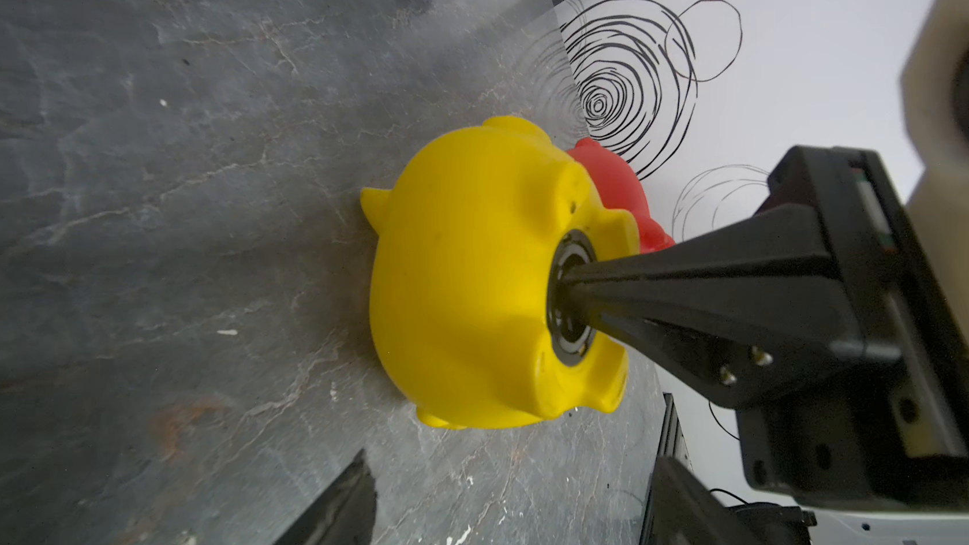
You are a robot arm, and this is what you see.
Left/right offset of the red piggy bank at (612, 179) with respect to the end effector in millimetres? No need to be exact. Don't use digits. Right: seventy-one millimetres.
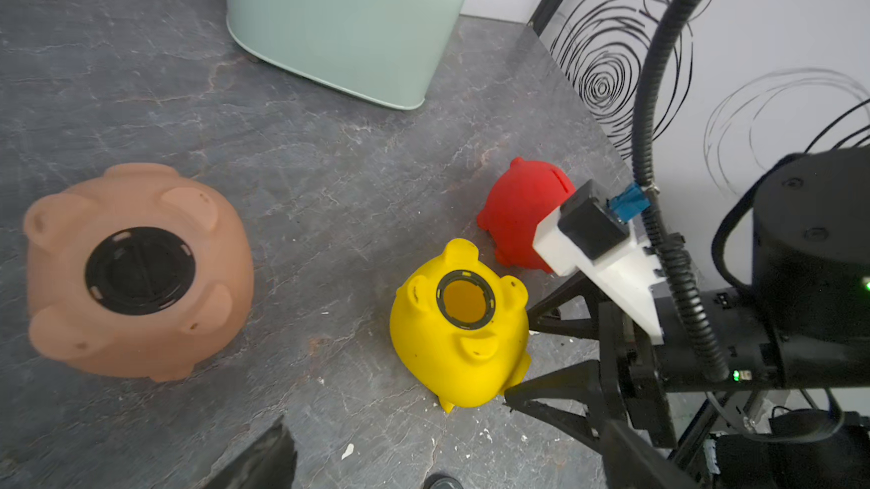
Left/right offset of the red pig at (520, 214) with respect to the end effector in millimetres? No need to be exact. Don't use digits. Right: seventy-eight millimetres.
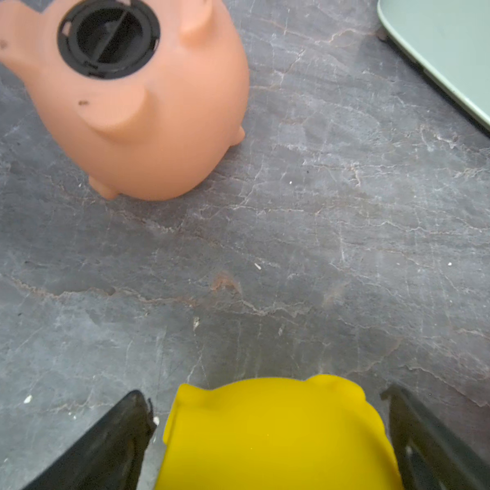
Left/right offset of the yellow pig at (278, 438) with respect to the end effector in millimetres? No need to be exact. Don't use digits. Right: three millimetres.
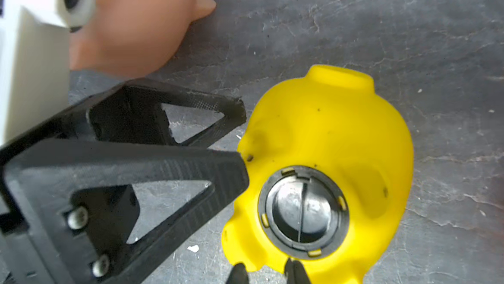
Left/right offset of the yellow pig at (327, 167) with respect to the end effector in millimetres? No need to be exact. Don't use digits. Right: twenty-eight millimetres.
